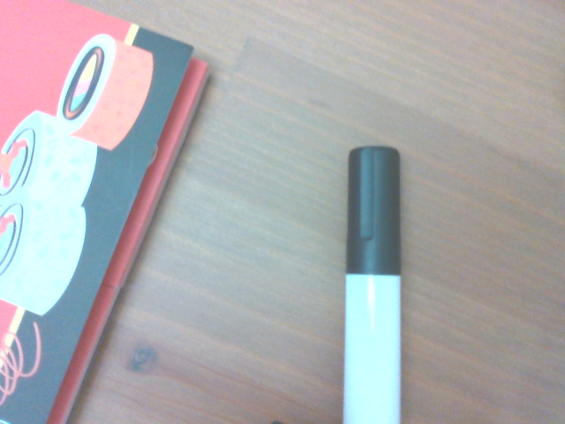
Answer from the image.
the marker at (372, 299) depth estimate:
139 mm.
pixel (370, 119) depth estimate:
156 mm.
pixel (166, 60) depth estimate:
140 mm.
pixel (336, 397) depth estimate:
150 mm.
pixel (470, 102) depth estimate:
158 mm.
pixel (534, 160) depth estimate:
158 mm.
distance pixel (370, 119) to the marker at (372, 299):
52 mm.
